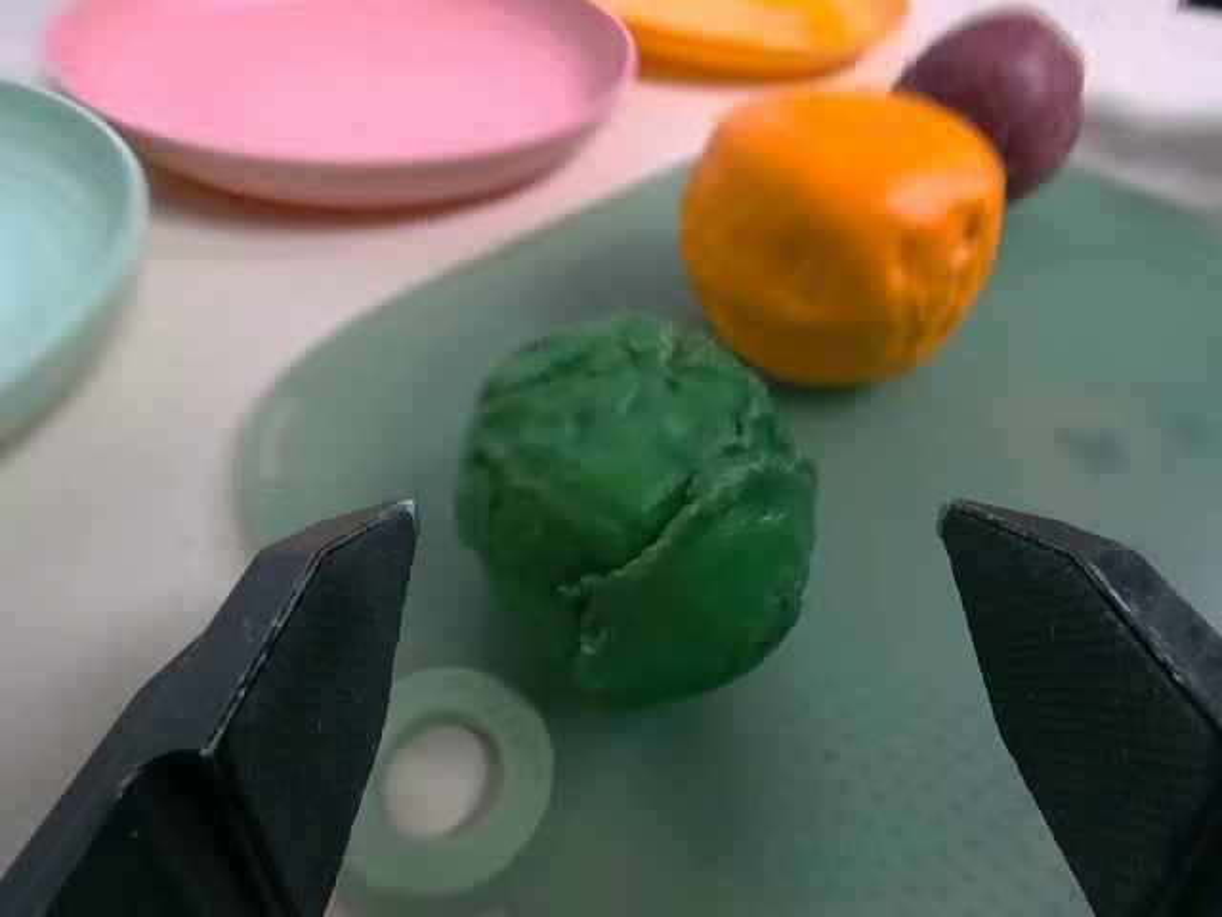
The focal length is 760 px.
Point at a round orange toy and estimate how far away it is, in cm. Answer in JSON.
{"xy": [842, 211], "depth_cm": 14.9}
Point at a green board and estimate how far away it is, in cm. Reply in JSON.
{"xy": [842, 784], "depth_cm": 12.4}
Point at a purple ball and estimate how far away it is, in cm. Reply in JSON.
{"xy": [1007, 71], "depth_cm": 21.2}
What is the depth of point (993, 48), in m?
0.213
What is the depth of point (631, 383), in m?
0.116
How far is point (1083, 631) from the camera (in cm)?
7.2
